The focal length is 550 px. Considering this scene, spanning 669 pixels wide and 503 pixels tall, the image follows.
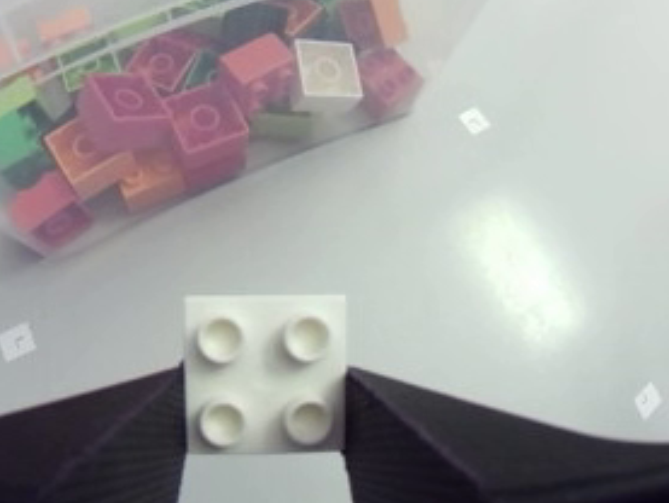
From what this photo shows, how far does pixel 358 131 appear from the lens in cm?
30.2

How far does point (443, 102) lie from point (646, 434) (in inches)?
9.04

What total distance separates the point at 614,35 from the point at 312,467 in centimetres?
38.2

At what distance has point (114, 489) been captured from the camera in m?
0.058

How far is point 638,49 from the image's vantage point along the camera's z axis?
1.224 feet

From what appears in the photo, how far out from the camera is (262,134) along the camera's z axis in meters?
0.241

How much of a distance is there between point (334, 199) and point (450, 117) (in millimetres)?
92

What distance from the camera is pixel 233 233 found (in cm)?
27.0

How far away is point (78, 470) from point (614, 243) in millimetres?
324

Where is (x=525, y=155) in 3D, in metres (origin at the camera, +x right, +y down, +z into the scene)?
(0.116, -0.056, 0.314)

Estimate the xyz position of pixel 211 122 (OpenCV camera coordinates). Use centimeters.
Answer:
(-4.7, -5.1, 20.5)

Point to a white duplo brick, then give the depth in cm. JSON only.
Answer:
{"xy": [266, 373], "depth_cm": 10.6}

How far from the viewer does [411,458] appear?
0.066 metres

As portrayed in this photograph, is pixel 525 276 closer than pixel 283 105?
No

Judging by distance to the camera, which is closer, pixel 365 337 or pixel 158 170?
pixel 158 170

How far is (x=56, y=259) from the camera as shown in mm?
251

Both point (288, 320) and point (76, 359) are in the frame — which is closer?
point (288, 320)

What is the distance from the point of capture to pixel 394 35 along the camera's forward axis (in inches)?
8.29
